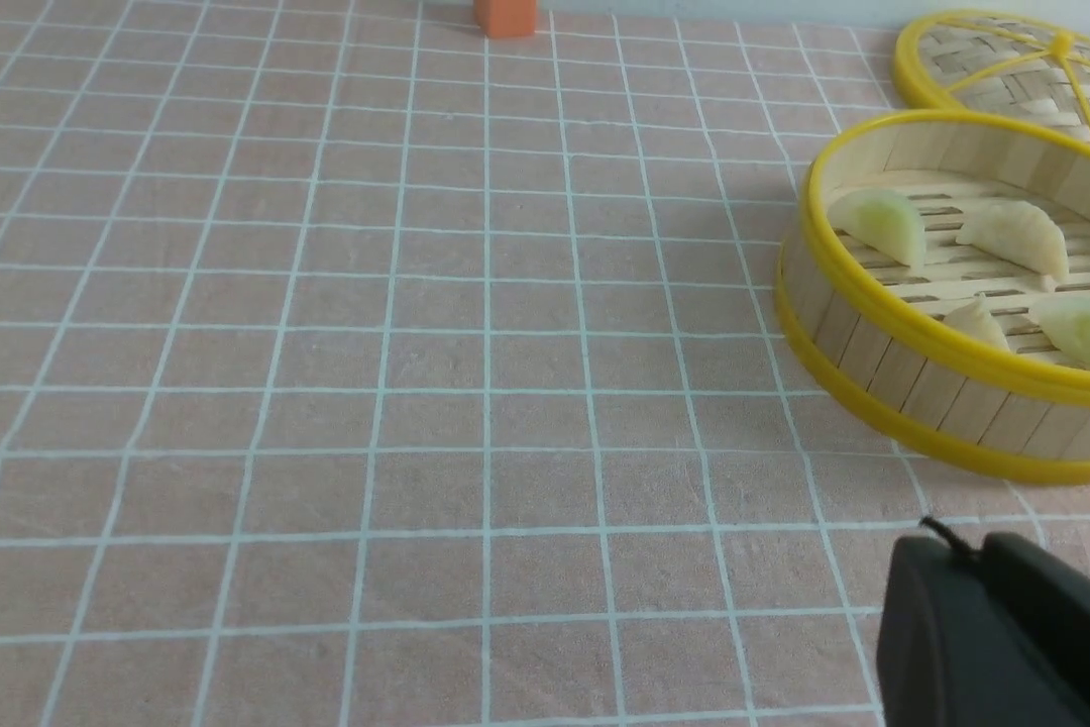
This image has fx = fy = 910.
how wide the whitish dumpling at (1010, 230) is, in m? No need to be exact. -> 0.03 m
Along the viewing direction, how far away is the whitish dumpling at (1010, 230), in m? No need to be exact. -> 0.49 m
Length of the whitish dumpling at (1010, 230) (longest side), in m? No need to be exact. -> 0.05 m
